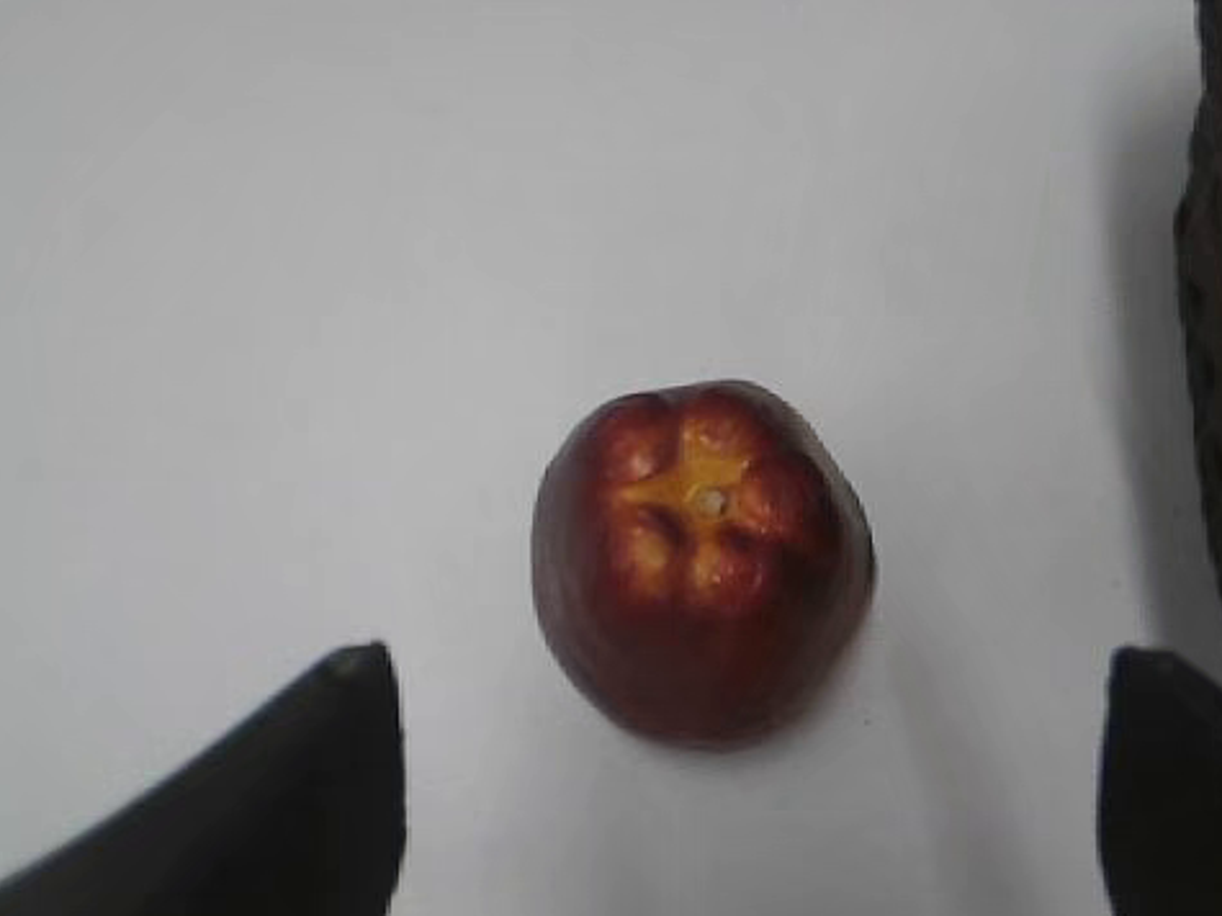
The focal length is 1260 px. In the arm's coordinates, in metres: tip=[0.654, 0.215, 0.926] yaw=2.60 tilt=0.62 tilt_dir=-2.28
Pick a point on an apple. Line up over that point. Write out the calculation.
Apple: pixel (701, 567)
Spot straight below the gripper: (638, 718)
Error right in the image ~ 0.006 m
Error up in the image ~ 0.026 m
Image right, in the arm's axes = (cos(yaw), sin(yaw)) = (cos(2.60), sin(2.60)) = (-0.857, 0.516)
Image up, in the arm's axes = (-sin(yaw), cos(yaw)) = (-0.516, -0.857)
Move = error right * image right + error up * image up = 0.006 * (-0.857, 0.516) + 0.026 * (-0.516, -0.857) = (-0.019, -0.019) m
New position = tip + move = (0.654, 0.215) + (-0.019, -0.019) = (0.635, 0.196) m
Length of the move = sqrt((-0.019)**2 + (-0.019)**2) = 0.027 m
Lined up to begin with (within 0.02 m)? 0.027 >= 0.02, so no
